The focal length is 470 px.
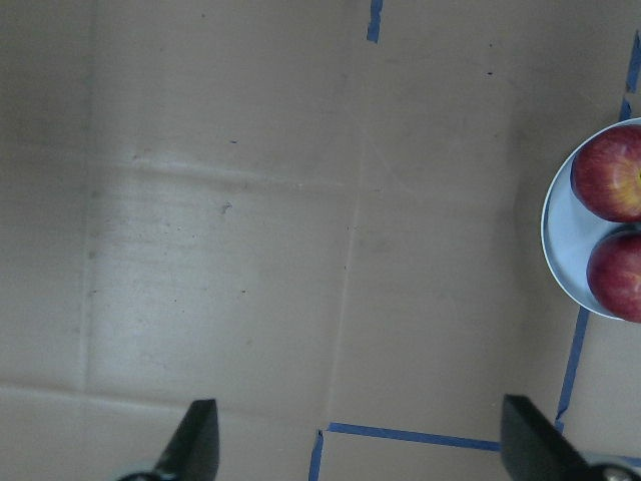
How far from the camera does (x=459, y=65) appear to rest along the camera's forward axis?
413 mm

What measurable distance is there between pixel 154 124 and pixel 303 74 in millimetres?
143

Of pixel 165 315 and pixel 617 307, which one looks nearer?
pixel 617 307

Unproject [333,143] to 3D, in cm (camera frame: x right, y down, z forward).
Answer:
(0.9, -8.8, 42.5)

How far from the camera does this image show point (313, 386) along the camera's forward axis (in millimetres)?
460

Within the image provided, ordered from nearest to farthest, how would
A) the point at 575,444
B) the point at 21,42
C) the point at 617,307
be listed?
the point at 617,307
the point at 21,42
the point at 575,444

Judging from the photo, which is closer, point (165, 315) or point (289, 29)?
point (289, 29)

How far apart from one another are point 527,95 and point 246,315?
1.074 feet

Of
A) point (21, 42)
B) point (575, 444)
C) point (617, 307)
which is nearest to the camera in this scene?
point (617, 307)

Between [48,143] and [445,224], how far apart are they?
0.375 meters

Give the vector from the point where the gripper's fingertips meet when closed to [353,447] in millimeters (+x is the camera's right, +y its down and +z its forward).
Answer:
(19, 150, 308)

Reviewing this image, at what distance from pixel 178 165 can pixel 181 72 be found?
0.083 meters

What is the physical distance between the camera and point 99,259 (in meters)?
0.445

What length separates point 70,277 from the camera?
0.448 metres

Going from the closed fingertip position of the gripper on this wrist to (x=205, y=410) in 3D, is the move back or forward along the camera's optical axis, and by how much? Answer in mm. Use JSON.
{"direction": "back", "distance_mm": 24}

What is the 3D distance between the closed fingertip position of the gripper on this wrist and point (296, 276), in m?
0.287

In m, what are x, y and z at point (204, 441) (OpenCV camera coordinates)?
(-0.033, 0.057, 0.131)

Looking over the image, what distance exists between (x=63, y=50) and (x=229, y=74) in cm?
15.1

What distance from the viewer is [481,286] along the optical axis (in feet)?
1.450

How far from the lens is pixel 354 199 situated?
1.418ft

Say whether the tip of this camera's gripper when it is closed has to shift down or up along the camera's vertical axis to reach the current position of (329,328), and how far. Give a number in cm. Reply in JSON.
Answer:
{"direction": "down", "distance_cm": 2.7}

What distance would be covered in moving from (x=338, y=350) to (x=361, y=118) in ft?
0.722

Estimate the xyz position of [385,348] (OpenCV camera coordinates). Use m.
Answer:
(0.061, 0.105, 0.453)

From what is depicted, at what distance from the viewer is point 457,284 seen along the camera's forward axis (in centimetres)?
44.2

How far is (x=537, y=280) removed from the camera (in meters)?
0.440

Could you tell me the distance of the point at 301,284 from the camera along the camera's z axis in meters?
0.445
